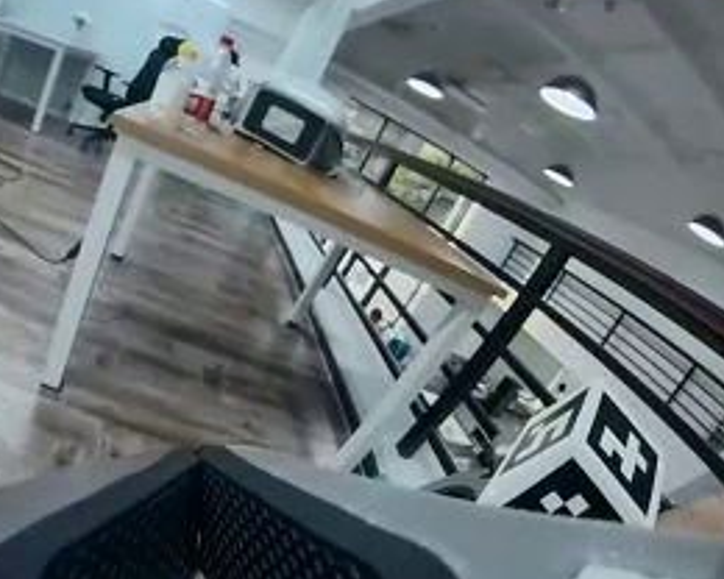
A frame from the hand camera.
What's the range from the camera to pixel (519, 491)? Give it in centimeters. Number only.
21.9
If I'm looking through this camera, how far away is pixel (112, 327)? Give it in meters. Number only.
1.288
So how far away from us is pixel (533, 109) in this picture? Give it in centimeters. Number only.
674.3
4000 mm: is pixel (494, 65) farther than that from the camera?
yep
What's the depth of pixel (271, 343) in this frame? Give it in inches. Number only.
73.4
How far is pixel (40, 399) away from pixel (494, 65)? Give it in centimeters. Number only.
707.8
